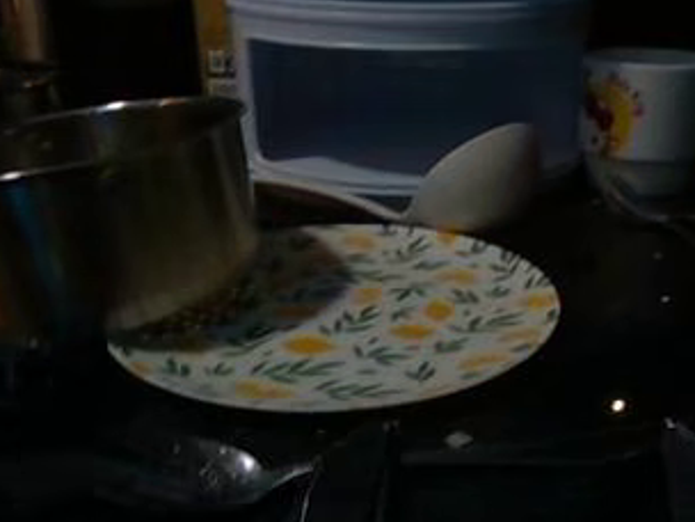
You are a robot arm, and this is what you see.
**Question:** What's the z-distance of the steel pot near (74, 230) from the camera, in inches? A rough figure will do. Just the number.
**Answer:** 14

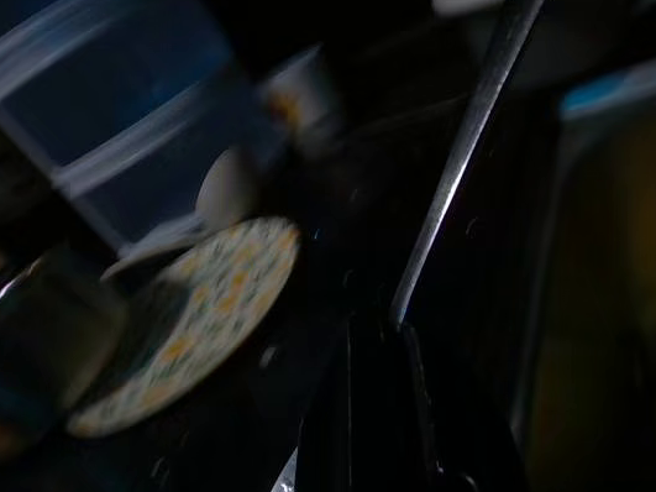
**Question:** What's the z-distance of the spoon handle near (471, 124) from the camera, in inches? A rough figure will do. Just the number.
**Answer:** 3

